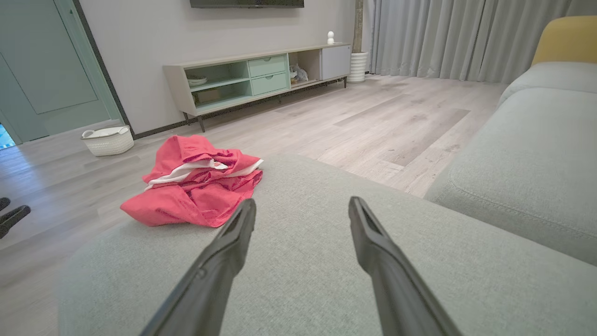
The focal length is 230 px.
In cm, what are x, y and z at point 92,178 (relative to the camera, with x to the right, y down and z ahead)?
(-128.0, -5.8, 139.0)

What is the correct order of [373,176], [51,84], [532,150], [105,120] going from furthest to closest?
1. [105,120]
2. [51,84]
3. [373,176]
4. [532,150]

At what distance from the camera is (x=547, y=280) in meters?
0.233

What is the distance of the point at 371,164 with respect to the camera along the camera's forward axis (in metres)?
1.241

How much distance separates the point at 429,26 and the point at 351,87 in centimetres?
132.7

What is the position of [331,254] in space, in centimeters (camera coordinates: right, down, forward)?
(4.0, 8.3, 28.3)

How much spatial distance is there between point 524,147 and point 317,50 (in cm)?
240.2

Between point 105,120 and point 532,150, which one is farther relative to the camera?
point 105,120

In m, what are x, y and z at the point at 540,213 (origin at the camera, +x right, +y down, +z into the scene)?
(0.413, 0.044, 0.377)

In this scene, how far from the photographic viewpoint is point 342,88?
2893mm

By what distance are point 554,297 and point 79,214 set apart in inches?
62.44

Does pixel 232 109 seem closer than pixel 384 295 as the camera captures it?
No

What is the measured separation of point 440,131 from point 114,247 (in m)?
1.788

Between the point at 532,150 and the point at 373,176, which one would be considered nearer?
the point at 532,150

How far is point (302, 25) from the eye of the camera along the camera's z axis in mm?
2578

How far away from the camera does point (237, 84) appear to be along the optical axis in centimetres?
216.8

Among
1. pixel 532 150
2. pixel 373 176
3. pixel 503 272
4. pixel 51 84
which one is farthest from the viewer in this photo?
pixel 51 84

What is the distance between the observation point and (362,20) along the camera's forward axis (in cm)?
282.9

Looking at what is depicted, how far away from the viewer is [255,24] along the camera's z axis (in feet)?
7.308

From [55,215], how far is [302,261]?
145.6cm

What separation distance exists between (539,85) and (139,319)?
1780mm

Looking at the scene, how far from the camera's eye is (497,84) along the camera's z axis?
2.562 metres

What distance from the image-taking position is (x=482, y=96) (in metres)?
2.198
